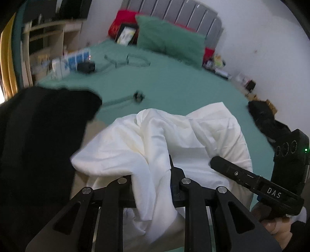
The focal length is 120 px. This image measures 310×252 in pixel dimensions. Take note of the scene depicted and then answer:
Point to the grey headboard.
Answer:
[174,11]

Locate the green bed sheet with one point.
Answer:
(174, 81)

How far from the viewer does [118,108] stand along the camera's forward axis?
10.80 inches

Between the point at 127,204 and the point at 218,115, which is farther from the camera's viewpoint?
the point at 218,115

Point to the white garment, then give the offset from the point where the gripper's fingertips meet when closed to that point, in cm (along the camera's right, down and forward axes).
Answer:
(174,139), offset (2.2, -2.2, -1.0)

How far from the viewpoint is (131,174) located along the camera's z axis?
0.076 meters

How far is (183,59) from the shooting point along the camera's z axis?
35.67 inches

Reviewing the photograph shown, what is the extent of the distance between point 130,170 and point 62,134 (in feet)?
0.280

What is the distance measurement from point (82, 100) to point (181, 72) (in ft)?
2.131

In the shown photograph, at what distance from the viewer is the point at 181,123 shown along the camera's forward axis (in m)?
0.132

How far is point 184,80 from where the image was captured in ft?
1.847

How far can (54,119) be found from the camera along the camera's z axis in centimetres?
9.5

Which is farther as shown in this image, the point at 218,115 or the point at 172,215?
the point at 218,115

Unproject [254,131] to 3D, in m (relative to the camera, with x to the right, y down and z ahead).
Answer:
(0.516, 0.024, 0.453)

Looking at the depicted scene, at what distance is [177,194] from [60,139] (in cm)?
11.8

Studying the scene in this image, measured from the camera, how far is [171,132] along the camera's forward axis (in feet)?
0.400

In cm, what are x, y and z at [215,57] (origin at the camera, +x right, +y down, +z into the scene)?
(71.1, -79.8, 107.4)

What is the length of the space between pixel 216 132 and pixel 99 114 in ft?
0.750

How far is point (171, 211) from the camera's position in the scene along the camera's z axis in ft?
0.216

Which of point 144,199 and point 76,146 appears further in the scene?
point 76,146
